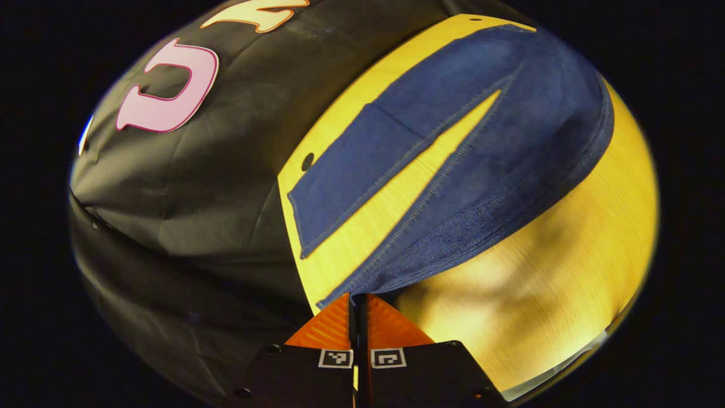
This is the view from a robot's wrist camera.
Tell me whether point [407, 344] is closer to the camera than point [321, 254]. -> Yep
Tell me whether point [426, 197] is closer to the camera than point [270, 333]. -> Yep
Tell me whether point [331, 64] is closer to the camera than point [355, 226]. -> Nope
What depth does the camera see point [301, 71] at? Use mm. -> 407 millimeters
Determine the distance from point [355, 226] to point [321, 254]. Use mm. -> 91 millimeters
